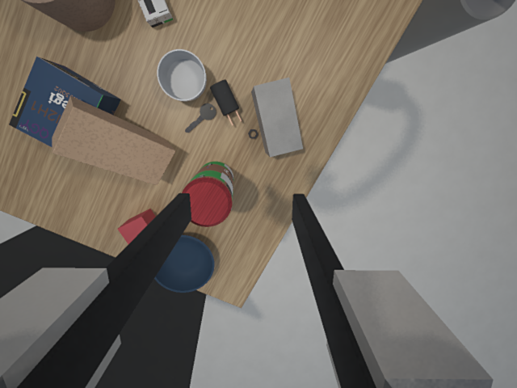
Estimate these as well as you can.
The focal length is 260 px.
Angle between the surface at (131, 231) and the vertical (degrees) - 90 degrees
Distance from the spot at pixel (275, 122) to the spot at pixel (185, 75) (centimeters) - 14 centimetres
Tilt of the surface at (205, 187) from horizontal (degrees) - 0 degrees
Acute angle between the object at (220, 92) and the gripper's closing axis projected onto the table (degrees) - 64 degrees
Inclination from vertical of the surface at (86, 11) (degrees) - 1 degree
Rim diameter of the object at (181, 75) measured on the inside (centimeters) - 6 centimetres
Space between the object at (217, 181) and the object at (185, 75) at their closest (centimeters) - 8 centimetres
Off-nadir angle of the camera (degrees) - 15 degrees
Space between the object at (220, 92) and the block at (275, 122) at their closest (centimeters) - 2 centimetres
